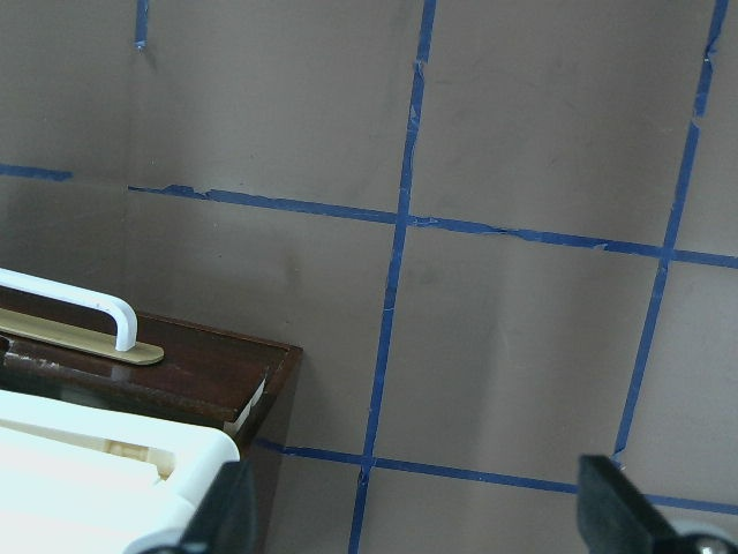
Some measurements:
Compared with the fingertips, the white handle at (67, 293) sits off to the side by 20.5 centimetres to the left.
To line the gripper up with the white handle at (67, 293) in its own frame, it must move 2.7 centimetres up.
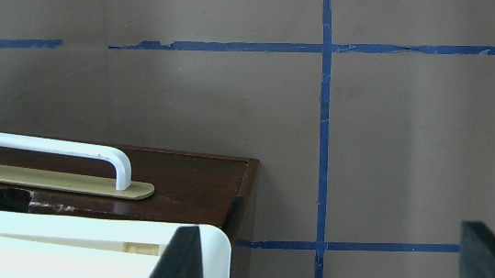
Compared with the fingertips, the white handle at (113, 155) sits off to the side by 15.4 centimetres to the left.
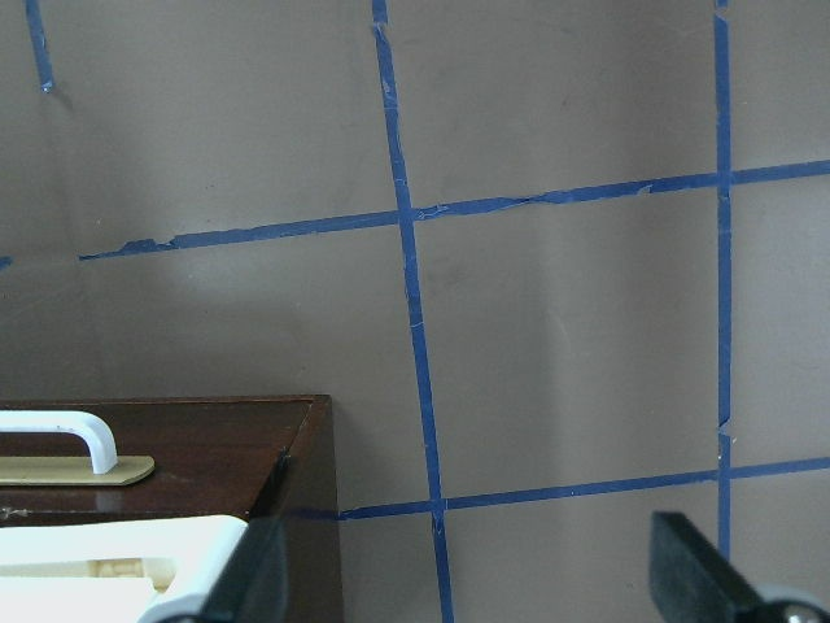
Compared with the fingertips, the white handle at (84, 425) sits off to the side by 18.3 centimetres to the left.
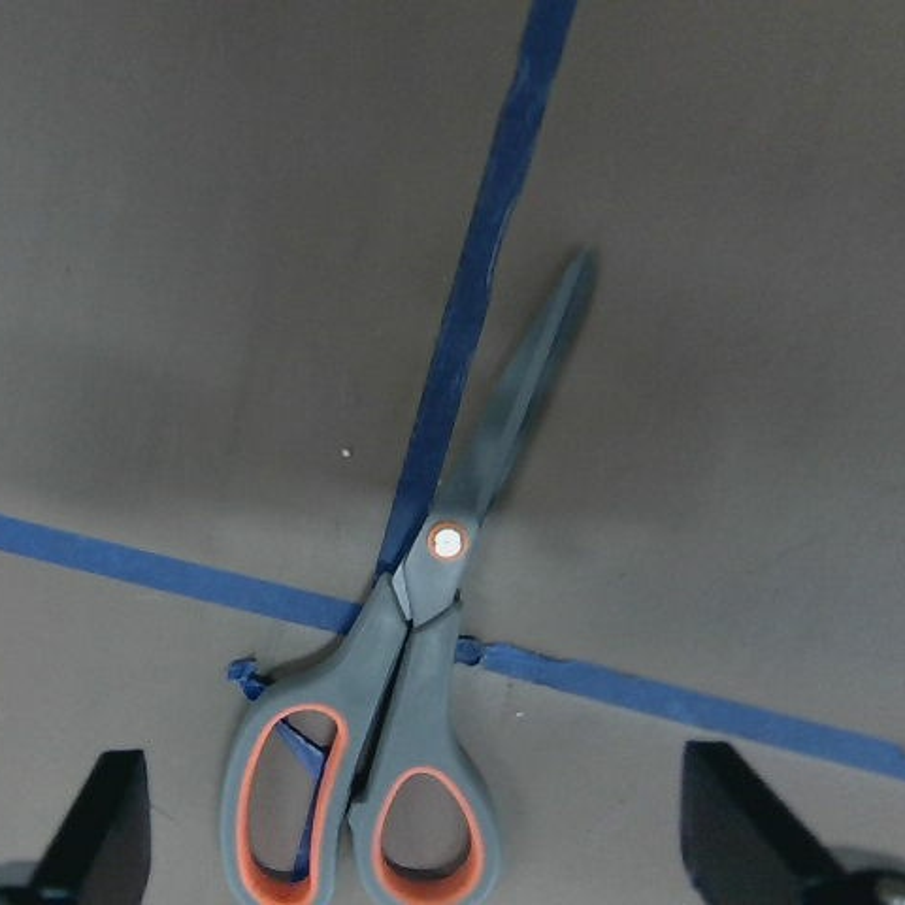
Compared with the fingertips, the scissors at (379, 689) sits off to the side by 0.3 centimetres to the left.
